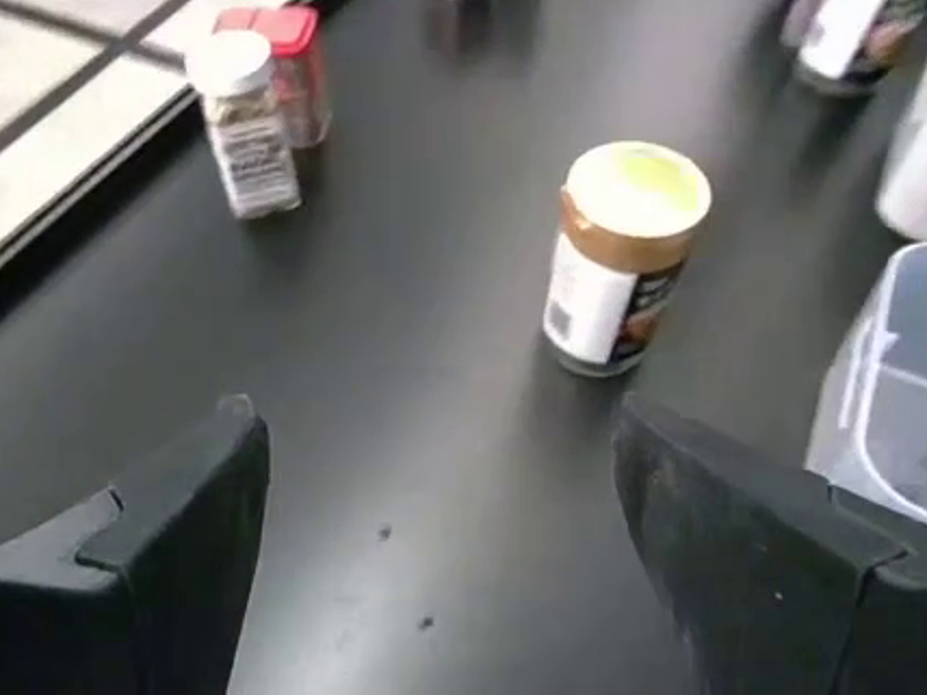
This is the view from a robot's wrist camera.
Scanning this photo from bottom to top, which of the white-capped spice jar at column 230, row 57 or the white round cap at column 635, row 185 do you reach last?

the white-capped spice jar

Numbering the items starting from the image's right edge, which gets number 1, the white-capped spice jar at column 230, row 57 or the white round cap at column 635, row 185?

the white round cap

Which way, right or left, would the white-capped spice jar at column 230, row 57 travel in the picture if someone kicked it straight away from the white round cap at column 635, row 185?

left

